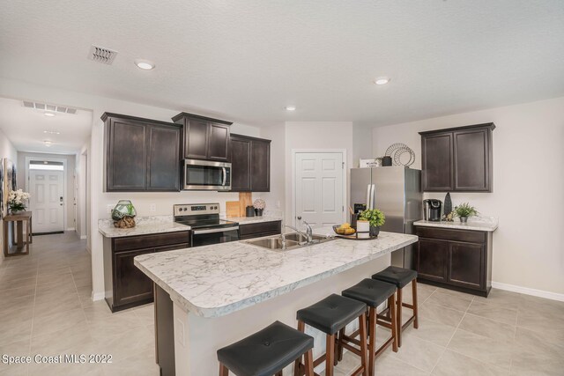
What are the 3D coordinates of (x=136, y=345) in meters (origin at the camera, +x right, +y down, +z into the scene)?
(-1.30, 1.40, 2.47)

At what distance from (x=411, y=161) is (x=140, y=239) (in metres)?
4.32

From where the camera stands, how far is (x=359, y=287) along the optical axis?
2.23 meters

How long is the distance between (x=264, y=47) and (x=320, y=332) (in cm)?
233

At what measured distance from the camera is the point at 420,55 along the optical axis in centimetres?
243

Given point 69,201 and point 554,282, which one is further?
point 69,201

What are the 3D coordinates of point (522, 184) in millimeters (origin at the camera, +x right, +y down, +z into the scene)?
(3291, -48, 3811)

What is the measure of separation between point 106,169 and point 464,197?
500 cm

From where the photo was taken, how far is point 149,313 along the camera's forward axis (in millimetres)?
3088

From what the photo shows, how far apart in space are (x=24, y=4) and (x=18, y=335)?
2813 millimetres

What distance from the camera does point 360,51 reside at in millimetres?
2373

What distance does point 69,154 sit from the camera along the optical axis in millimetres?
8906

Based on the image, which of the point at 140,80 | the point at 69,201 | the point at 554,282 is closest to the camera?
the point at 140,80

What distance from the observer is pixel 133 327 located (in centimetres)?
280

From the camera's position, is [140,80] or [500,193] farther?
[500,193]

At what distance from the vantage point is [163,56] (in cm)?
246

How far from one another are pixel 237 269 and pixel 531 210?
419cm

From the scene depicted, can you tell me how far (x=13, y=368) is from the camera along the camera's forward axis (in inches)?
85.0

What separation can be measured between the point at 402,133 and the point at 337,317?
4.13 m

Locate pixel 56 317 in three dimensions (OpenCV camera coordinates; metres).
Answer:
(-2.42, 1.39, 2.99)

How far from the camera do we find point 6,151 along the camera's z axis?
19.9 ft

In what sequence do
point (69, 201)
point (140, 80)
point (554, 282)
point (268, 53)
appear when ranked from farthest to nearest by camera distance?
point (69, 201), point (554, 282), point (140, 80), point (268, 53)

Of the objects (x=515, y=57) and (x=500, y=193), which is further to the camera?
(x=500, y=193)
